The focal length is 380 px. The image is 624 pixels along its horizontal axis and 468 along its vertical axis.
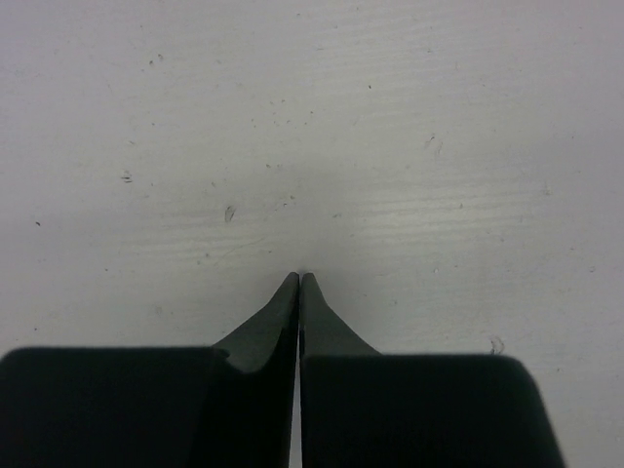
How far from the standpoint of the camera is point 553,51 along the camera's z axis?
146 millimetres

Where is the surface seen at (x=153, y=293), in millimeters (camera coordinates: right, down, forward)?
(-66, 23, 152)

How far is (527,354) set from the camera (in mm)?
150

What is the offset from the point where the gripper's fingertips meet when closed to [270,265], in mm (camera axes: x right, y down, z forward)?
(-11, -13, 3)

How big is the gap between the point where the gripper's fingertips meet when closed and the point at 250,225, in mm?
34

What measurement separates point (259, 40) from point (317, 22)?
24 millimetres

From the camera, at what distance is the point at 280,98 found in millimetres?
149

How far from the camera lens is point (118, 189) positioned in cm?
15.1

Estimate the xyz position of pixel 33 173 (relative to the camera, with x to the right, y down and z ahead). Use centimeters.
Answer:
(-11.5, -2.6, 15.1)

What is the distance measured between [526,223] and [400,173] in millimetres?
54

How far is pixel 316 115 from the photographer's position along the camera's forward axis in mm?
149

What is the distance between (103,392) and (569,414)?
0.584 ft

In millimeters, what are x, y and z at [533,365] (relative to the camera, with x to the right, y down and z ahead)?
(86, 51, 150)

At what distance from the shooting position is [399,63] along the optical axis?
148 mm

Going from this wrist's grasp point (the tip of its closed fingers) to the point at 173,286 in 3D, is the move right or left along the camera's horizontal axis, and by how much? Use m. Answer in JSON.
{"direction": "left", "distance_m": 0.050}

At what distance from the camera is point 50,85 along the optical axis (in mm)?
150

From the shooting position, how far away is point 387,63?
14.8 centimetres

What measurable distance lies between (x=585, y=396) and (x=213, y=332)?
151mm

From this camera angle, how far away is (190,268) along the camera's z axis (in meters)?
0.15

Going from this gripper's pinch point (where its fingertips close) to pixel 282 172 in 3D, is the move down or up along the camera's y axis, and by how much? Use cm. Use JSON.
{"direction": "up", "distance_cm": 5.0}

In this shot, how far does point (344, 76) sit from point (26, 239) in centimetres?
14.3

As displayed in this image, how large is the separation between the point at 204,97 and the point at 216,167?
0.03 m
